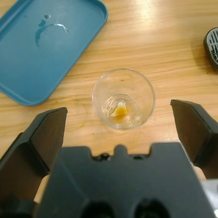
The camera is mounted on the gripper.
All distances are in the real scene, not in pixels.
The Euclidean distance from the spot at (91, 114) to the spot at (71, 207) measures 19.7 cm.
Between the spot at (158, 58) and the spot at (71, 207), the lens is nearest to the spot at (71, 207).
As the crow flies, the spot at (162, 155) to the spot at (148, 85) is 20.7 cm.
From the blue tray at pixel (37, 45) to the spot at (158, 58) it is 22.7 cm.
Between the spot at (55, 69) and the spot at (116, 79), the distance is 11.1 cm.
The range from the camera to the spot at (116, 79) is 24.6 cm.
